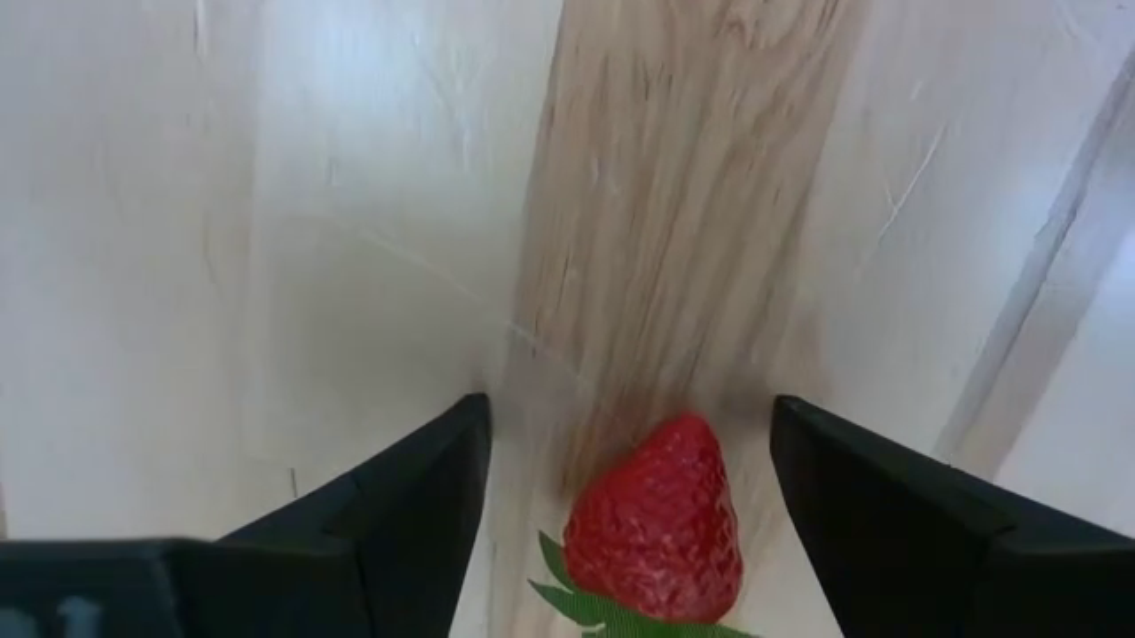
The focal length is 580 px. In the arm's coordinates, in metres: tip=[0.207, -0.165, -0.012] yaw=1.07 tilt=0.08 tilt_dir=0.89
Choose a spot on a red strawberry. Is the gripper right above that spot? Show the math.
Red strawberry: pixel (657, 523)
Going straight down, the gripper lands at: (626, 425)
Gap right in the picture: about 0.003 m
Gap up in the picture: about -0.012 m
Picture right, in the arm's axes = (cos(yaw), sin(yaw)) = (cos(1.07), sin(1.07)) = (0.480, 0.877)
Picture up, in the arm's axes = (-sin(yaw), cos(yaw)) = (-0.877, 0.480)
Move = gap right * picture right + gap up * picture up = 0.003 * (0.480, 0.877) + (-0.012) * (-0.877, 0.480) = (0.012, -0.003) m
New position = tip + move = (0.207, -0.165) + (0.012, -0.003) = (0.219, -0.168) m
Distance to move = sqrt(0.012^2 + (-0.003)^2) = 0.012 m
Lined up (within 0.02 m)? 0.012 < 0.02, so yes
